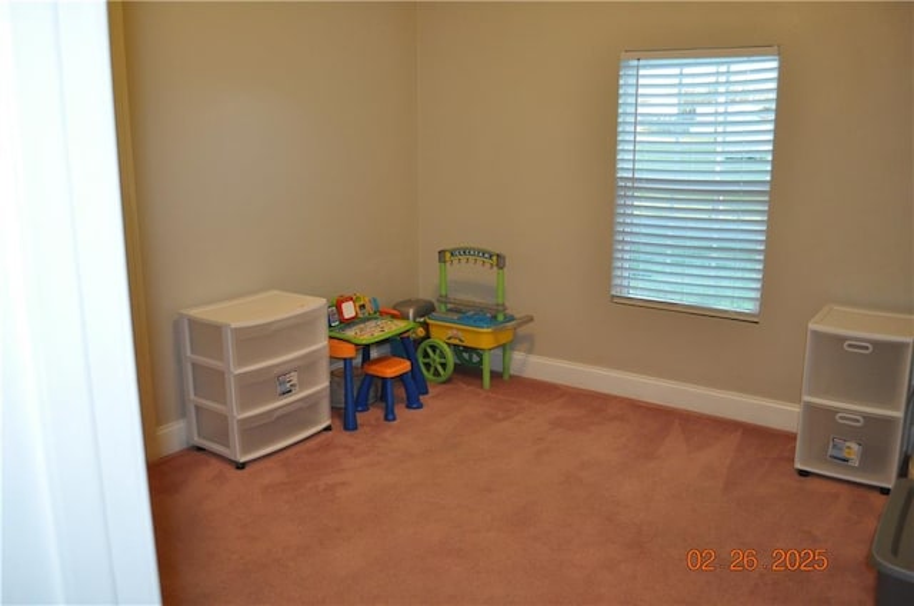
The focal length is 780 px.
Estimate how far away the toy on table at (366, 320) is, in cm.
362.1
